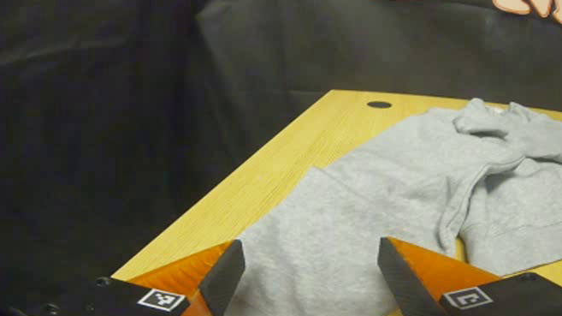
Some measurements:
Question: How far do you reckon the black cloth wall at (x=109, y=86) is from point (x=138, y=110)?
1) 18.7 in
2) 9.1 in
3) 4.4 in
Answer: 3) 4.4 in

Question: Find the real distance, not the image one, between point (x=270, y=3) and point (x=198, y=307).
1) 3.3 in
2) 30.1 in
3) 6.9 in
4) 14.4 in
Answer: 2) 30.1 in

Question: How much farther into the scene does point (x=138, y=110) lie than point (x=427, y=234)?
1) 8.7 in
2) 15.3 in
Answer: 2) 15.3 in

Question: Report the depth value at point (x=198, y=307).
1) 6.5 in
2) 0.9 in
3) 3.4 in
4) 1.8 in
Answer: 3) 3.4 in

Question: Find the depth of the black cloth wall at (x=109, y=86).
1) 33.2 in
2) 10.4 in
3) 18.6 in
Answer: 3) 18.6 in

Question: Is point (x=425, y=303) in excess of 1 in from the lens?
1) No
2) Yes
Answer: 2) Yes

